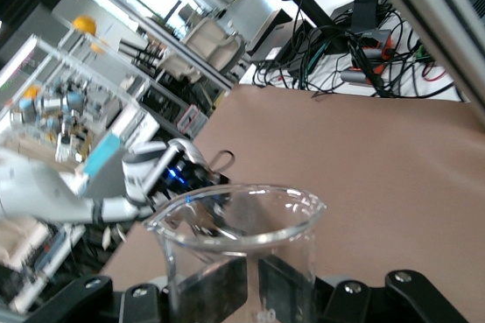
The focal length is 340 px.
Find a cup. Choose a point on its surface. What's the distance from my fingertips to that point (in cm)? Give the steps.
Where the fingertips would meet: pixel (255, 254), depth ≈ 16.4 cm
Cup: pixel (237, 242), depth ≈ 9.1 cm
Ahead = object depth - fingertip depth = 9.1 - 16.4 = -7.3 cm
Right of the fingertips ≈ 0.0 cm
Down from the fingertips ≈ -3.0 cm
Distance = sqrt(ahead^2 + right^2 + down^2) = sqrt((-7.3)^2 + 0.0^2 + (-3.0)^2) = 7.9 cm
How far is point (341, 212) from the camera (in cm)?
57.9
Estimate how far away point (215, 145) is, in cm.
120.4
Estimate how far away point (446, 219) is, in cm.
43.5
